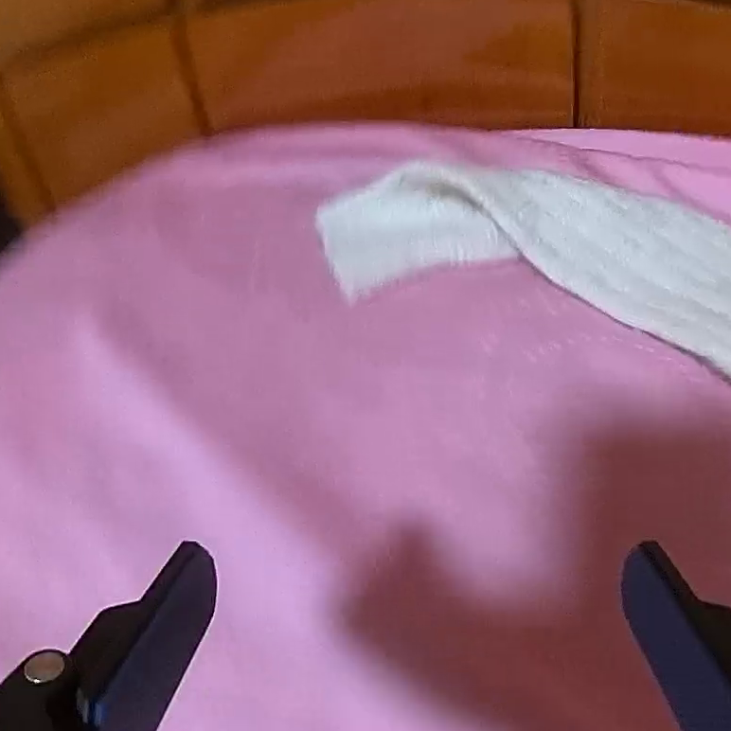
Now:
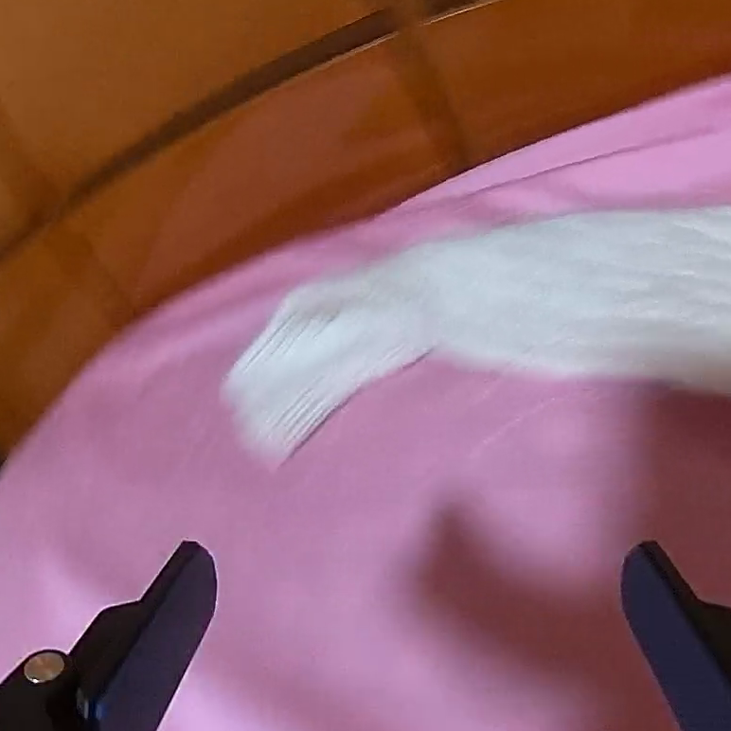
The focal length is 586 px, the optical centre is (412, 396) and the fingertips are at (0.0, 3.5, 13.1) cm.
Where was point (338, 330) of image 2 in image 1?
[439, 210]
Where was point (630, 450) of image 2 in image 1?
[660, 397]
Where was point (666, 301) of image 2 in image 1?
[725, 301]
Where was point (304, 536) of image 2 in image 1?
[361, 366]
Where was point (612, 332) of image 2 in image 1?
[675, 305]
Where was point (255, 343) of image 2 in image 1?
[357, 191]
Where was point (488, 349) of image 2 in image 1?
[569, 277]
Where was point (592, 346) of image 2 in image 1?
[655, 308]
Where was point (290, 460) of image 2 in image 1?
[362, 301]
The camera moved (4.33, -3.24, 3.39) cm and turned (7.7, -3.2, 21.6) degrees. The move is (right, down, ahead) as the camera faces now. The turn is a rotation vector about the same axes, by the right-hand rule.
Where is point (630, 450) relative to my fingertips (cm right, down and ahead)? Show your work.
In image 1: (660, 397)
Lens distortion: too large to triangulate
Estimated depth ≈ 22.2 cm
Right of the camera ≈ 8.7 cm
Down from the camera ≈ 2.2 cm
Offset = (right, down, depth) − fingertips = (8.7, 2.2, 22.2) − (0.0, 3.5, 13.1) = (8.7, -1.3, 9.1) cm
Between the fingers? no
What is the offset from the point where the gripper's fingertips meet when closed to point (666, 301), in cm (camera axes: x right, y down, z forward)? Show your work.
In image 1: (725, 301)
Lens distortion: too large to triangulate
Estimated depth ≈ 23.2 cm
Right of the camera ≈ 10.9 cm
Down from the camera ≈ -4.1 cm
Offset = (right, down, depth) − fingertips = (10.9, -4.1, 23.2) − (0.0, 3.5, 13.1) = (10.9, -7.6, 10.1) cm
Between the fingers? no
